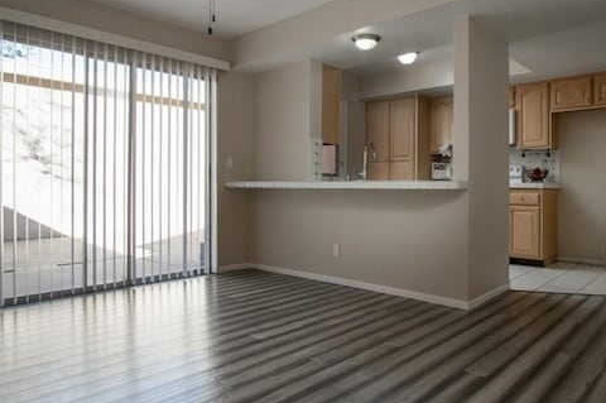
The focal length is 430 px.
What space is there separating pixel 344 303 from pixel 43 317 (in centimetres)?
228

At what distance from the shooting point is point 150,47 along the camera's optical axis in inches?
171

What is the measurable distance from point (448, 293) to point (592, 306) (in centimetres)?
120

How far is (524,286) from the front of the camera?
416cm

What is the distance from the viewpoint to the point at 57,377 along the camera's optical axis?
7.84 feet

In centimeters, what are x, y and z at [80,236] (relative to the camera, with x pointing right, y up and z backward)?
(-198, -31, -407)

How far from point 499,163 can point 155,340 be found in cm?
313

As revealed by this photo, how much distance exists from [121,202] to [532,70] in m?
4.79

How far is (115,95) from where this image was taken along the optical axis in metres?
4.23

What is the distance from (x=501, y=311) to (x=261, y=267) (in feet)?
9.41

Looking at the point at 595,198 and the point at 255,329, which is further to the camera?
the point at 595,198

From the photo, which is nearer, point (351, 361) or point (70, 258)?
point (351, 361)

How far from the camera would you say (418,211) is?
368cm

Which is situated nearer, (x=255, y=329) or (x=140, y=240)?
(x=255, y=329)

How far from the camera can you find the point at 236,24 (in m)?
4.55

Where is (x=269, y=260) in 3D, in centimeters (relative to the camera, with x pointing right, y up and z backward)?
(-38, -70, -522)

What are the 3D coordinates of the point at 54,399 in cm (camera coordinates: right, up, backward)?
(-113, -90, -213)

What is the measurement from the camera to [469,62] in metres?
3.31

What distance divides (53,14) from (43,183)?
1.46 meters

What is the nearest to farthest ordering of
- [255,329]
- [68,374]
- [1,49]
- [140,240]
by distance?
[68,374]
[255,329]
[1,49]
[140,240]

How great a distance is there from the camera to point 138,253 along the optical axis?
4451 mm

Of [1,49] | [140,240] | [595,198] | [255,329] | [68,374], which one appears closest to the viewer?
[68,374]

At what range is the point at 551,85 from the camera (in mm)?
5252
